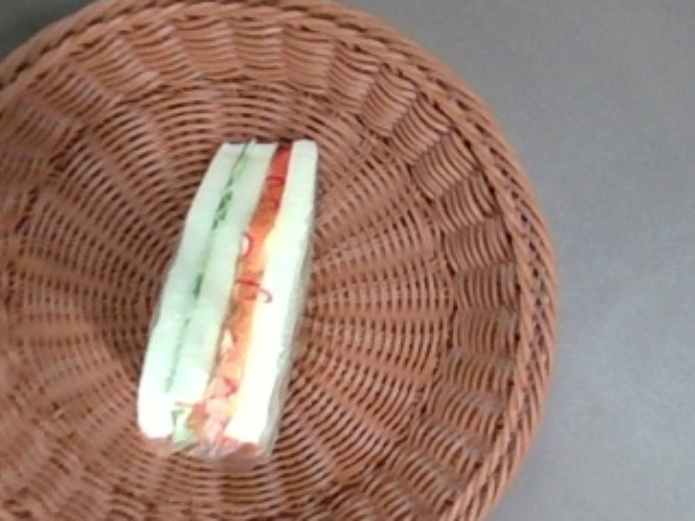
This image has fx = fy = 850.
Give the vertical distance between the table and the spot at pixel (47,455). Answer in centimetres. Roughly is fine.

approx. 2 cm

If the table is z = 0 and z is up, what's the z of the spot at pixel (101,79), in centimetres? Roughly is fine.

approx. 3 cm

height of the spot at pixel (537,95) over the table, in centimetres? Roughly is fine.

approx. 0 cm

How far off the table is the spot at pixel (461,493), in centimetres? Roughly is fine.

approx. 6 cm

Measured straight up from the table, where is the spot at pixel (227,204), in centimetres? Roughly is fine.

approx. 6 cm

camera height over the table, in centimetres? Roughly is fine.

approx. 42 cm

